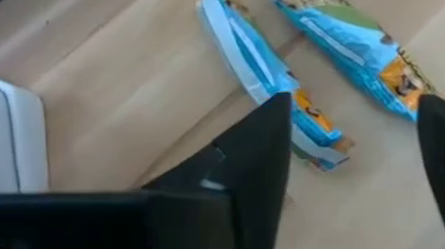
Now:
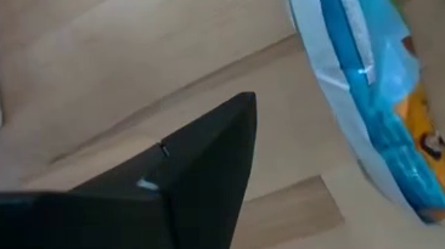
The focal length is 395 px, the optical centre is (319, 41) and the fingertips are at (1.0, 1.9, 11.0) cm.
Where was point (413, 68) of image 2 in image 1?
[296, 83]
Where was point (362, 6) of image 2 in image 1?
[260, 53]
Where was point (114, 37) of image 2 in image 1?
[131, 120]
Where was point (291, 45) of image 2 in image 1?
[234, 96]
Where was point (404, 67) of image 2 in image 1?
[289, 80]
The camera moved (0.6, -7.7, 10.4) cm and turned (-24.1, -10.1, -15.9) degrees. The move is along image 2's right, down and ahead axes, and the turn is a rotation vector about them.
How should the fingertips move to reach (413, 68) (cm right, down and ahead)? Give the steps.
In image 1: (296, 83)
Lens distortion: small
Corrected for the turn = (296, 83) rotated by (24.1, 10.1, 15.9) degrees = (380, -84)
Shift in y = -84 - 68 = -152 px
Pixels from centre = -84 - 41 = -125 px
Depth = (focal length · move down - pixels from centre · move ahead) / shift = (395 · (-7.7) - (-125) · 10.4) / (-152) = (-3041.5 - (-1300)) / (-152) = -1741.5 / (-152) = 11.5 cm
Right of the camera = (x - centre x) · depth / focal length = (413 - 319) · 11.5 / 395 = 2.7 cm
Down from the camera = (y - centre y) · depth / focal length = (68 - 41) · 11.5 / 395 = 0.8 cm
From the fingertips = (right, down, depth) - fingertips = (2.7, 0.8, 11.5) - (1.0, 1.9, 11.0) = (1.7, -1.1, 0.5) cm
Would closing now pinch that exact spot? maybe
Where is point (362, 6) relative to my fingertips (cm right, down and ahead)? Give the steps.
In image 1: (260, 53)
Lens distortion: small
Corrected for the turn = (260, 53) rotated by (24.1, 10.1, 15.9) degrees = (352, -127)
Shift in y = -127 - 6 = -133 px
Pixels from centre = -127 - 41 = -168 px
Depth = (focal length · move down - pixels from centre · move ahead) / shift = (395 · (-7.7) - (-168) · 10.4) / (-133) = (-3041.5 - (-1747.2)) / (-133) = -1294.3 / (-133) = 9.7 cm
Right of the camera = (x - centre x) · depth / focal length = (362 - 319) · 9.7 / 395 = 1.1 cm
Down from the camera = (y - centre y) · depth / focal length = (6 - 41) · 9.7 / 395 = -0.9 cm
From the fingertips = (right, down, depth) - fingertips = (1.1, -0.9, 9.7) - (1.0, 1.9, 11.0) = (0.1, -2.8, -1.3) cm
Would closing now pinch that exact spot? no
